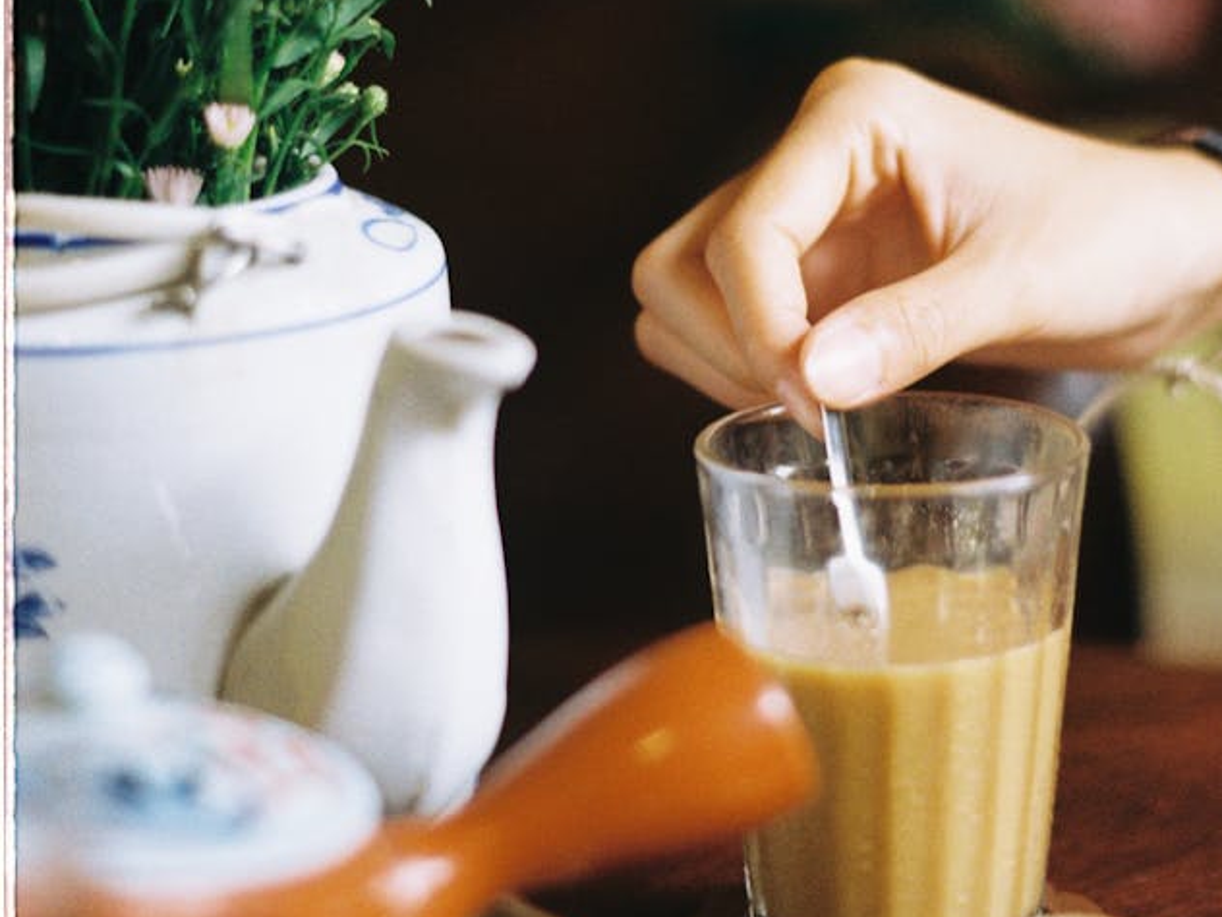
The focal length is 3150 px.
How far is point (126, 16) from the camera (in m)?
0.553
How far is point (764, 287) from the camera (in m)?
0.631
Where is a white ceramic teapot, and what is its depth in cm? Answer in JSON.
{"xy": [267, 469], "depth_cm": 55.3}
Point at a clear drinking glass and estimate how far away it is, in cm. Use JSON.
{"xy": [901, 676], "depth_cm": 57.2}
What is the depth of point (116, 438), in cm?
54.1
